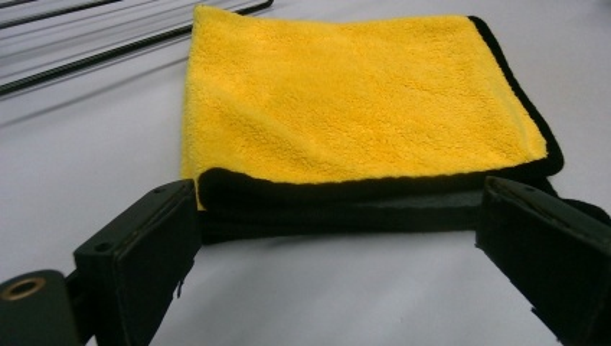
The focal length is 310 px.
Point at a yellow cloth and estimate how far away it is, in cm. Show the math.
Location: (327, 103)
Edges: (185, 91), (522, 105)
Span in pixels = √((522 − 185)² + (105 − 91)²) = 337 px
Physical span ≈ 20.6 cm
Distance = focal length × physical span ÷ span in pixels = 310 × 20.6 ÷ 337 = 18.9 cm
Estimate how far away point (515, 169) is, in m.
0.168
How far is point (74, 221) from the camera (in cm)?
13.1
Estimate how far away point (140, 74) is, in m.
0.186
